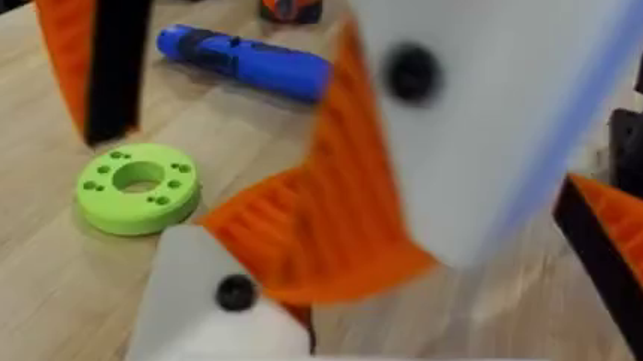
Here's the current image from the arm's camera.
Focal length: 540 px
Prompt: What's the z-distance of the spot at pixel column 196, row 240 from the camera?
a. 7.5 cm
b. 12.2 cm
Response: b.

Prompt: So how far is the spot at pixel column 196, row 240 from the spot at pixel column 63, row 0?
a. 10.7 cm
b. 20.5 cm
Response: a.

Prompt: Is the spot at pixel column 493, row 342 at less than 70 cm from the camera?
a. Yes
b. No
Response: a.

